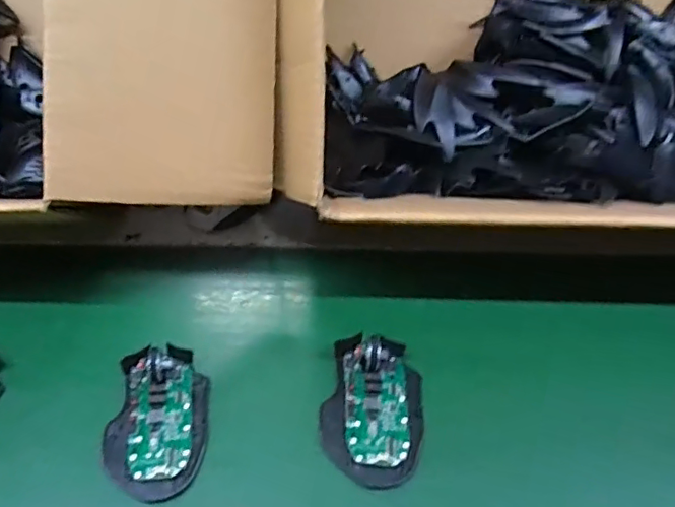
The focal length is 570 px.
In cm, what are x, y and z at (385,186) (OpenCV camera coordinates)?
(4.3, -6.2, 53.2)

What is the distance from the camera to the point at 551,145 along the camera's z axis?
0.543 metres

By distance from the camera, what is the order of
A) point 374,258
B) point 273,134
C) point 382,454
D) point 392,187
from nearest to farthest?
point 382,454, point 273,134, point 392,187, point 374,258

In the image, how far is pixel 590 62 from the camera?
566 millimetres

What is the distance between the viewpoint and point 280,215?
59.0 cm

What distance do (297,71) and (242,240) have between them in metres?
0.188

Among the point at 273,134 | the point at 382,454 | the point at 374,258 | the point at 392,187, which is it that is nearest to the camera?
the point at 382,454

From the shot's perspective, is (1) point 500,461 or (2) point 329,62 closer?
(1) point 500,461

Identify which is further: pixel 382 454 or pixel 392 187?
pixel 392 187

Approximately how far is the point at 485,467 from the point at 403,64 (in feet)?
1.259

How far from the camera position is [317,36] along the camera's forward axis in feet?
1.300

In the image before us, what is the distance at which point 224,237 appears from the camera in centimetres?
55.6

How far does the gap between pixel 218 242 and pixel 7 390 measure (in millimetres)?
227

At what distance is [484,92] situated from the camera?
1.845ft

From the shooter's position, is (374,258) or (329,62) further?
(374,258)

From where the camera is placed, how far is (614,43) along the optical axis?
57.7 cm

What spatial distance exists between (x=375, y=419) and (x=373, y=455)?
28mm

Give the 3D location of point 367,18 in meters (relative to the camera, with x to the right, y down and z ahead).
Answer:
(0.029, -0.236, 0.572)

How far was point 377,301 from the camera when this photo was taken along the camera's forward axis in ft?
1.665

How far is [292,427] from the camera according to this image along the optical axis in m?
0.445

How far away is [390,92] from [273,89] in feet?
0.485

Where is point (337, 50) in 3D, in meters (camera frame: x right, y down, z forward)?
(-0.001, -0.206, 0.574)

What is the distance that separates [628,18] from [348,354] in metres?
0.431
